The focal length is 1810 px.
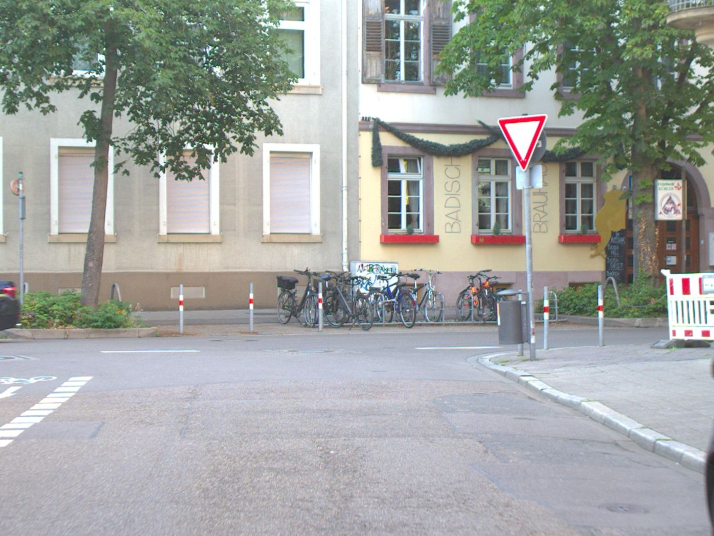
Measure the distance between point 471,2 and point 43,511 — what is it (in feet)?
113

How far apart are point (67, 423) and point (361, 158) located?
27.1 m

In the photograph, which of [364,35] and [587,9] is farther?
[364,35]

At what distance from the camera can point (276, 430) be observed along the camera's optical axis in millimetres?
15146

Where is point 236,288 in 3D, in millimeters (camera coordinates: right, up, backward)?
(-2754, -465, -41427)

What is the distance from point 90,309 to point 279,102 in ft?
18.1

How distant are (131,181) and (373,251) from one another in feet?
20.3

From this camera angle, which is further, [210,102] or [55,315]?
[210,102]

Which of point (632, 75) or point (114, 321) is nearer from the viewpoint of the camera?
point (114, 321)

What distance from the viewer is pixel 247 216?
41.6 m

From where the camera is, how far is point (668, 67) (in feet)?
124

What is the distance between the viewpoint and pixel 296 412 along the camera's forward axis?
1684 centimetres

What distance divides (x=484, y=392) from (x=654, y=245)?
20221 mm

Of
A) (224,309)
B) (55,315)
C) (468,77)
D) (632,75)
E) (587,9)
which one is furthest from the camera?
(468,77)

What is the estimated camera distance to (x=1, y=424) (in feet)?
53.3

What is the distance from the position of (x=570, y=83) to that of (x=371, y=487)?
34433mm

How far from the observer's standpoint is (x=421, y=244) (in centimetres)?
4349

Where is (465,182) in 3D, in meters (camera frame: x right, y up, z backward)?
(2.62, 2.06, -43.94)

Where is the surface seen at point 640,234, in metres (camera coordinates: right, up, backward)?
(7.11, 0.84, -45.85)

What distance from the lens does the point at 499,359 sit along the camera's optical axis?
2666 centimetres

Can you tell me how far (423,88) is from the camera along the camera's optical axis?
4345 cm

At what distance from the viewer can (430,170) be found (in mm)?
44076

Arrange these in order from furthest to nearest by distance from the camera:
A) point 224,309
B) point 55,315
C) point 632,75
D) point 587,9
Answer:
point 224,309 > point 632,75 > point 587,9 > point 55,315
